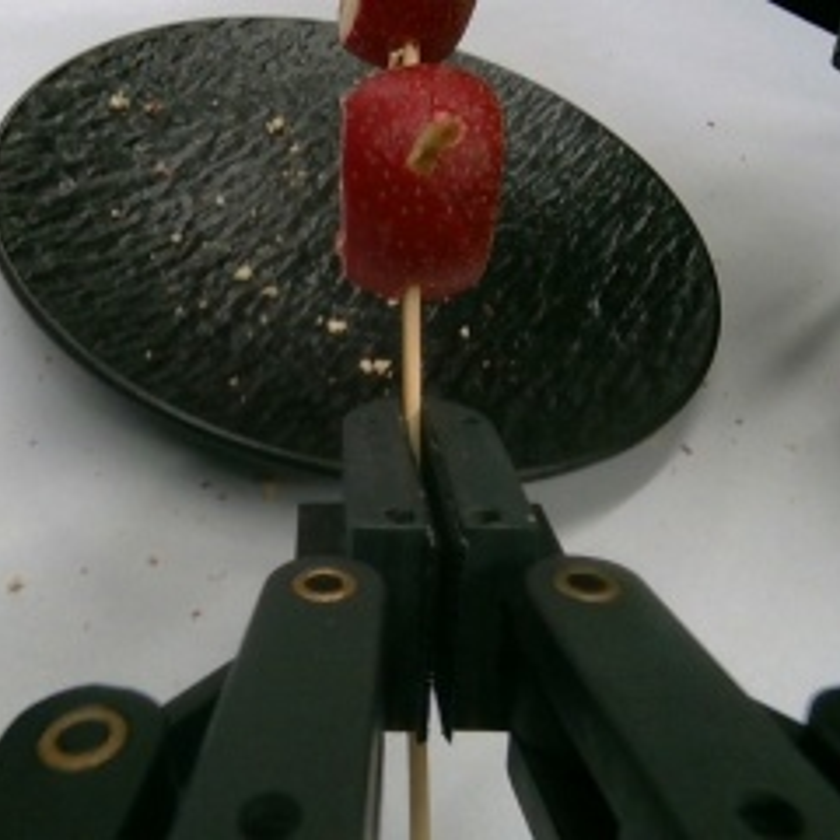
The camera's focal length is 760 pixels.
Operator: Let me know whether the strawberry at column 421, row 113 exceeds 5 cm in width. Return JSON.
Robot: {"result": false}
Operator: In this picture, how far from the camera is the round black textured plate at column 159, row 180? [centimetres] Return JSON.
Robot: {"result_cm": 22.4}
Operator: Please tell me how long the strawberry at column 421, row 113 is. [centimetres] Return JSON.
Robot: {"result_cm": 2.8}
